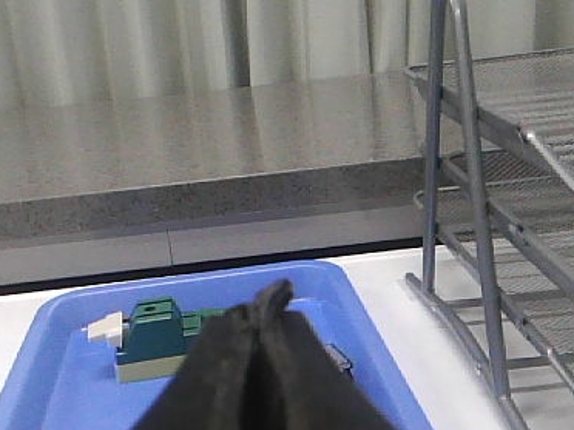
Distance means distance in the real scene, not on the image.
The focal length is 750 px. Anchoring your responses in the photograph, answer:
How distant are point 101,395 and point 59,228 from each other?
242mm

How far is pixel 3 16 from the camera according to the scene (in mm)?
1262

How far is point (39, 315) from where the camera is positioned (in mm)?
625

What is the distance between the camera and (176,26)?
129.0 centimetres

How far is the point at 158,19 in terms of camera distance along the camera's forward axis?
126.1 cm

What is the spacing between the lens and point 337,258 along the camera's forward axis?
2.528 ft

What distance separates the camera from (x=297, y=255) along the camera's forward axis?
2.560ft

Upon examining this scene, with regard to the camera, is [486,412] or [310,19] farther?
[310,19]

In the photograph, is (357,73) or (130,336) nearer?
(130,336)

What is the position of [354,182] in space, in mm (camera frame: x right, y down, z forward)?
(66, -32, 752)

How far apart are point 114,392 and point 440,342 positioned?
24.8 cm

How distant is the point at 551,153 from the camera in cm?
39.4

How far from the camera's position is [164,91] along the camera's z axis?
1.304m

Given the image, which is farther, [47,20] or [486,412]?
[47,20]

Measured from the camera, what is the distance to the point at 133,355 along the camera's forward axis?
556 mm

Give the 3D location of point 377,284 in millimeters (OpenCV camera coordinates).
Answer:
(82, 63, 700)

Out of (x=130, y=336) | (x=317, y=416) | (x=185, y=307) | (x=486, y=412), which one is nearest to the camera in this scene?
(x=317, y=416)

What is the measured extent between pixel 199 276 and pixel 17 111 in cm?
74.9

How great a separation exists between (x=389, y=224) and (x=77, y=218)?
0.313 metres

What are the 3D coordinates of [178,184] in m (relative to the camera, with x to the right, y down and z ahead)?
(-0.107, -0.030, 0.735)

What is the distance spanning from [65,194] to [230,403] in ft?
2.222

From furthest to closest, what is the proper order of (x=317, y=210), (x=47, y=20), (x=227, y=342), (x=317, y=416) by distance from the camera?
(x=47, y=20)
(x=317, y=210)
(x=227, y=342)
(x=317, y=416)

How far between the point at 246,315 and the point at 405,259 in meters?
0.643
